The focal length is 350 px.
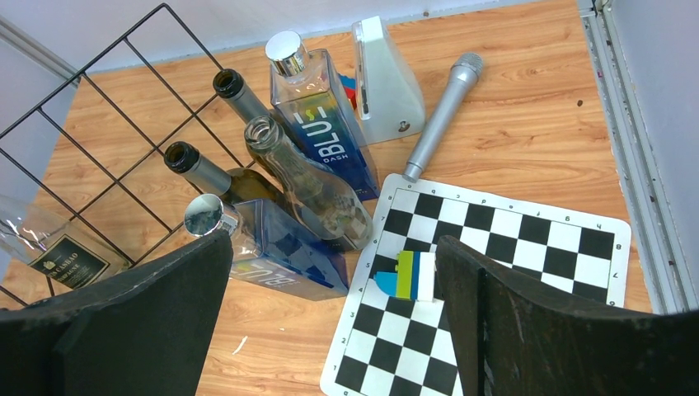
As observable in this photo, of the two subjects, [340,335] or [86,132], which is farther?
[86,132]

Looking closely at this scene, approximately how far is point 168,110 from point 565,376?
2.773 feet

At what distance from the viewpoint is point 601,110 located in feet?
1.72

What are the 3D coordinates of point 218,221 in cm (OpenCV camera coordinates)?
(-9.1, 1.8, 25.4)

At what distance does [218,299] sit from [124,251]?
0.64 meters

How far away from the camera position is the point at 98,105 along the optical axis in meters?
0.83

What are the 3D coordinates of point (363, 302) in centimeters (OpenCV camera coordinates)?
(2.6, 15.3, 50.9)

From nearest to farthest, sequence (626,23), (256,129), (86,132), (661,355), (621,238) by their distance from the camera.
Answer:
(661,355)
(256,129)
(621,238)
(626,23)
(86,132)

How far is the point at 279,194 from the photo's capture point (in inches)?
16.58

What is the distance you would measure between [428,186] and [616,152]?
27.2 cm

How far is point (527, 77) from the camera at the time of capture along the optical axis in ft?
1.88

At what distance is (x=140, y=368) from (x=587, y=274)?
20.32 inches

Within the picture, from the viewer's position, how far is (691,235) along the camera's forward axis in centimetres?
46.4

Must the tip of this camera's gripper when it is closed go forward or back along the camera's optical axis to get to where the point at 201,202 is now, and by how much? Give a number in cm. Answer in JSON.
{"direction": "forward", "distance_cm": 11.4}

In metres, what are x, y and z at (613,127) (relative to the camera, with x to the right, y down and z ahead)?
(0.403, -0.103, 0.527)

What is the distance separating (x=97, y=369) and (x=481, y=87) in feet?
2.05

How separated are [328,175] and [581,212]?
0.35 m

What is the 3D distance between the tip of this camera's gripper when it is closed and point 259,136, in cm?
16.9

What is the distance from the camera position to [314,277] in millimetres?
391

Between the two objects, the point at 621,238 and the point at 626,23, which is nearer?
the point at 621,238

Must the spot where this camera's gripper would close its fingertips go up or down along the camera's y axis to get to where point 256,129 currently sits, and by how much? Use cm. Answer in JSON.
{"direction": "up", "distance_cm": 7.3}

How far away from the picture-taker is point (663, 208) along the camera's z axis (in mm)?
502

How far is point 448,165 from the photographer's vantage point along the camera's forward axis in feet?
1.82

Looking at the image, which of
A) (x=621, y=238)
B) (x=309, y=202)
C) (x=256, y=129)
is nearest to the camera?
(x=256, y=129)

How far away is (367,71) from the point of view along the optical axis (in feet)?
1.54

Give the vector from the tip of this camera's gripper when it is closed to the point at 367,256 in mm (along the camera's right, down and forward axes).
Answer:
(38, 73, 382)

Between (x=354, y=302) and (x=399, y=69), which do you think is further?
(x=354, y=302)
